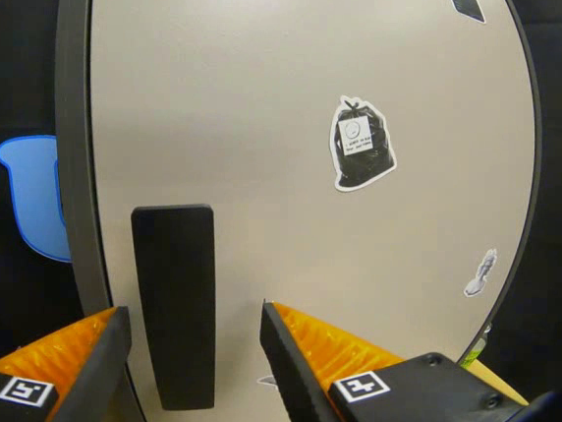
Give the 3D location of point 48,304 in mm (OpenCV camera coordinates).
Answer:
(-464, 247, 522)

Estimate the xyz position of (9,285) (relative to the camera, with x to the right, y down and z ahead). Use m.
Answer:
(-0.537, 0.203, 0.474)

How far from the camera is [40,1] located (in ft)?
1.234

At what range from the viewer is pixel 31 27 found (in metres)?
0.386

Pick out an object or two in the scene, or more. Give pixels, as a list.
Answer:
- black upright handle (173, 305)

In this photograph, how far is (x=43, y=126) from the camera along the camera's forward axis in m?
0.452

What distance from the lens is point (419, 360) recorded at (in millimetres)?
88

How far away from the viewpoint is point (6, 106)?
1.332 feet

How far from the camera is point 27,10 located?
14.46 inches

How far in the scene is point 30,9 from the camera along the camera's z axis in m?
0.371

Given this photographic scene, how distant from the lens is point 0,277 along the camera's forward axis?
0.462 meters
